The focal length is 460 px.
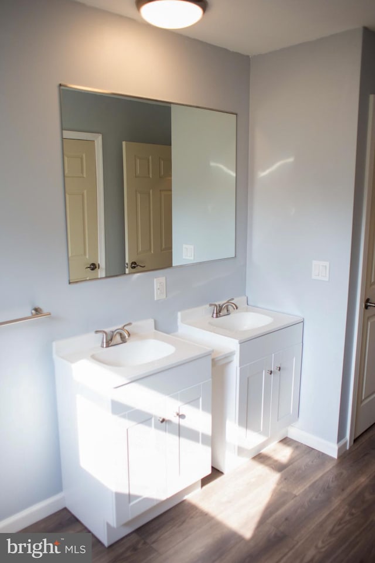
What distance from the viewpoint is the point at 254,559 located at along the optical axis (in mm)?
1916

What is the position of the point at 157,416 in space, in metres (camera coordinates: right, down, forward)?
(-0.13, 0.59, 1.99)

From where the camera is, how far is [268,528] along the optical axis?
209cm

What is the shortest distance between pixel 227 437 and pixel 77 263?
122 cm

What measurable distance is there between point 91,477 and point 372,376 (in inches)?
71.6

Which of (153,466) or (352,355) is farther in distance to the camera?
(352,355)

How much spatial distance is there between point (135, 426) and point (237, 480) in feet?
2.76

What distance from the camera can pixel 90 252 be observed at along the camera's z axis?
2164mm

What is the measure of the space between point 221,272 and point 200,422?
1.00 meters

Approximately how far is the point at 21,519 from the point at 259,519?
3.58 ft

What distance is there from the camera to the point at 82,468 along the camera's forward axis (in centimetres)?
201

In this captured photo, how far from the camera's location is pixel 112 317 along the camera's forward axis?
2297mm

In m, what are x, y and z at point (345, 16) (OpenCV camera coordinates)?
(0.74, -1.24, 2.13)

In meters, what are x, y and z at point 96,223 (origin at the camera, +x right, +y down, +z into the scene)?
(-0.43, -0.28, 2.18)

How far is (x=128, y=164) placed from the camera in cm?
228

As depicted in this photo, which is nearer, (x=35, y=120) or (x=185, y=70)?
(x=35, y=120)

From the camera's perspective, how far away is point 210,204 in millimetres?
2789

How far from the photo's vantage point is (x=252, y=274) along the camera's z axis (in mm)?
2996

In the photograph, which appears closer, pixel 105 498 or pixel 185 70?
pixel 105 498

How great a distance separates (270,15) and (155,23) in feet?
1.77

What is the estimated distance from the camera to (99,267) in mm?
2211
